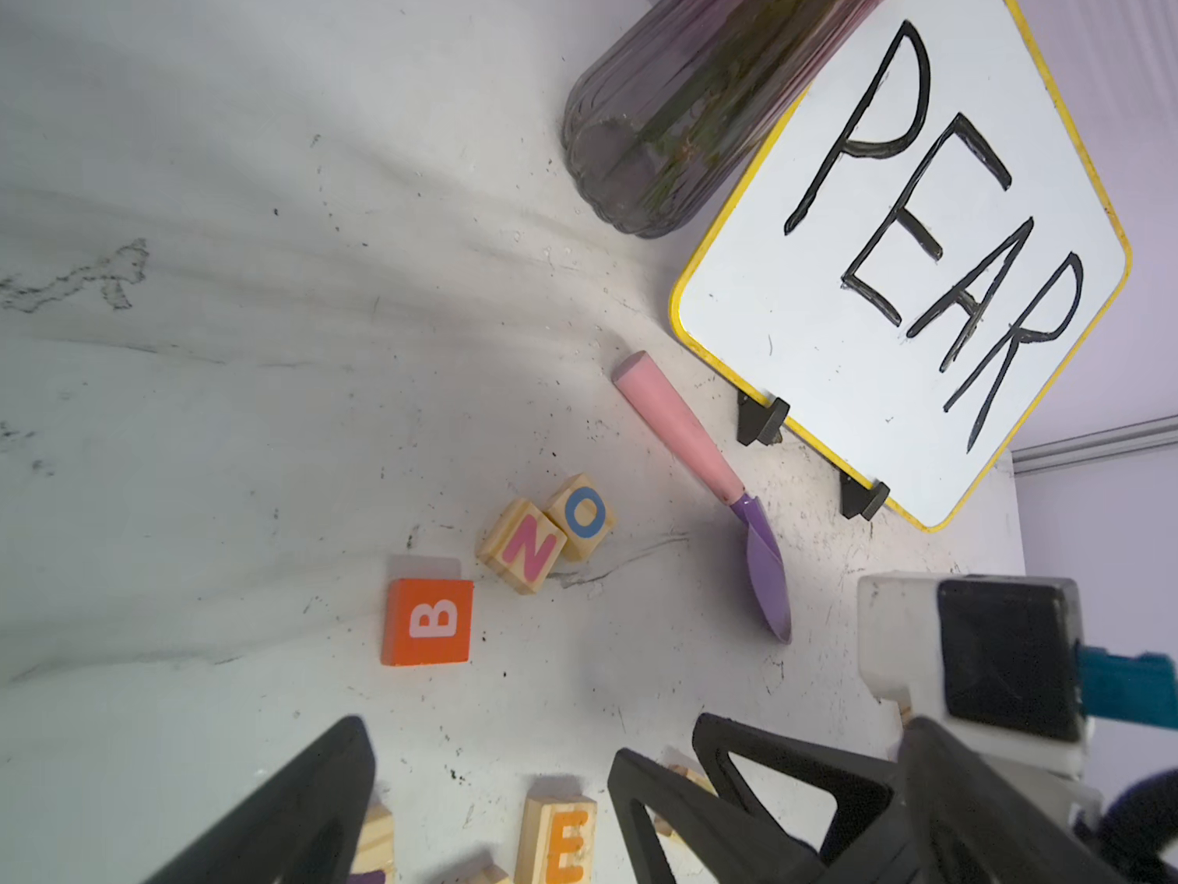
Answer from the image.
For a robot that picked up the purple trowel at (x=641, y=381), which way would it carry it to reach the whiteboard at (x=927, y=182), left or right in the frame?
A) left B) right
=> B
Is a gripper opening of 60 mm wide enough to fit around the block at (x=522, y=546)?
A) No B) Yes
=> B
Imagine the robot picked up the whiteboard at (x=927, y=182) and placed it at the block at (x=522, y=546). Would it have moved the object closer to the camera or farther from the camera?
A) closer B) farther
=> A
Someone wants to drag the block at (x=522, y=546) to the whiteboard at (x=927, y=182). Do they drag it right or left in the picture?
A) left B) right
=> B
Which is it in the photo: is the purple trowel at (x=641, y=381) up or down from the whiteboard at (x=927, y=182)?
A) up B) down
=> B
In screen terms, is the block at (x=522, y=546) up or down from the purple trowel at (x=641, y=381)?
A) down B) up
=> A
